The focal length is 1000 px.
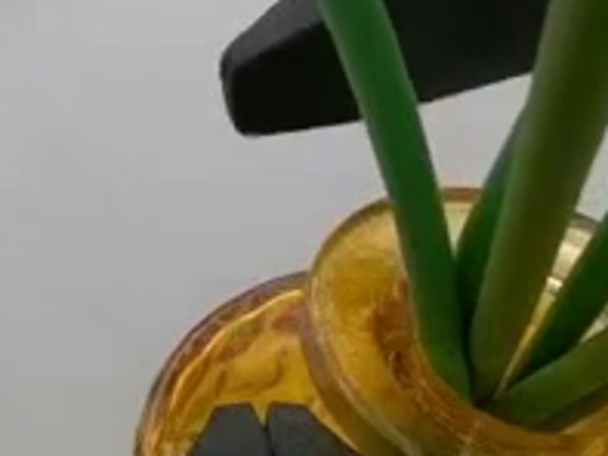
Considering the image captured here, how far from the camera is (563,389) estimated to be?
0.107 meters

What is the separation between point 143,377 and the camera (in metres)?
0.207

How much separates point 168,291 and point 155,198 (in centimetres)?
3.2

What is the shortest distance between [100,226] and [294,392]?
0.125 m

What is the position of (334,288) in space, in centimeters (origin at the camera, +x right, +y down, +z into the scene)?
(0.3, 0.7, 12.3)

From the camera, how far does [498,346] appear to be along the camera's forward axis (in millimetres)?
110

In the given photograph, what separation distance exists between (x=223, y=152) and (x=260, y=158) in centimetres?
1.0

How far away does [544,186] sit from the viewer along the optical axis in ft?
0.307

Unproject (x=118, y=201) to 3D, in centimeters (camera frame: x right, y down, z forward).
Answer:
(-4.7, -0.6, 24.8)

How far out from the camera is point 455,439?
0.361 ft

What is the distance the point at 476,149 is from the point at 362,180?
1.65 inches

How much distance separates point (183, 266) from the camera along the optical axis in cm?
23.5

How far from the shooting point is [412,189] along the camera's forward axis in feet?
0.357

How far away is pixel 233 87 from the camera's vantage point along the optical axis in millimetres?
124

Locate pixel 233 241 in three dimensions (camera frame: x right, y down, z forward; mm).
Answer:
(-18, 4, 245)

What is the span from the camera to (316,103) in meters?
0.125
